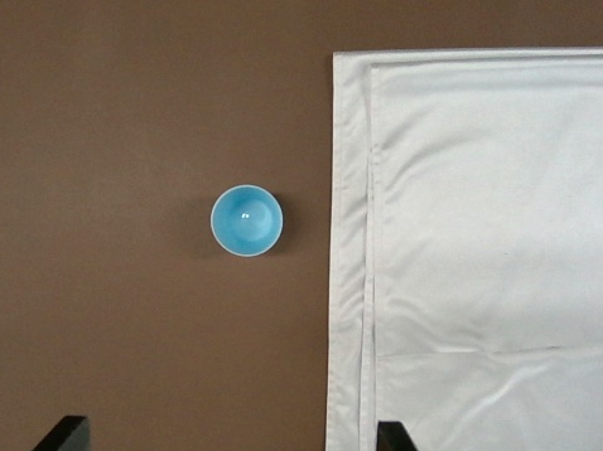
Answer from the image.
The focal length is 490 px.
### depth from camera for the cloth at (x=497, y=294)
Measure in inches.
Around 23.6 in

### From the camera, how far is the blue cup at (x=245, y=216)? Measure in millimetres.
Around 604 mm

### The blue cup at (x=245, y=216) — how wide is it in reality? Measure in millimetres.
Around 83 mm

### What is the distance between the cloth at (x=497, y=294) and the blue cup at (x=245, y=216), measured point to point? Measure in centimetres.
Around 32.6 cm

